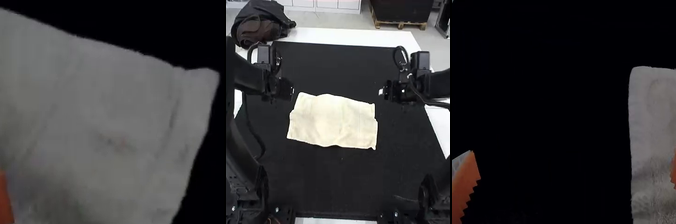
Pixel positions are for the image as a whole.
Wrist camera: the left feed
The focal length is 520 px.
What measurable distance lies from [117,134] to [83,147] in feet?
0.062

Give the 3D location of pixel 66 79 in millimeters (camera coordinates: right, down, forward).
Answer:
(-25, -18, 285)

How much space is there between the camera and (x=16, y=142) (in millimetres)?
274

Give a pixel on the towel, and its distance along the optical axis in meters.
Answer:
(61, 117), 0.276 meters

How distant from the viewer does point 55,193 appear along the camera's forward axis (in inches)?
10.13

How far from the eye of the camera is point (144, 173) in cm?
24.8

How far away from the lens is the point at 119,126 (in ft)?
0.864

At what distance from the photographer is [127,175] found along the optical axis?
0.251 m

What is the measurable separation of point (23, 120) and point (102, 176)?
58 mm

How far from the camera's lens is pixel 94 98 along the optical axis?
0.901 feet

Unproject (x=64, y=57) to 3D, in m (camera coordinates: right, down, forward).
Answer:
(-0.028, -0.031, 0.291)

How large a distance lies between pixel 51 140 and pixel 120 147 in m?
0.039

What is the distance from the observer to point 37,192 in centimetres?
25.9

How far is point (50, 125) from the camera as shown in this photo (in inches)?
10.83

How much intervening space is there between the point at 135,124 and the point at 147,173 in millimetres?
27
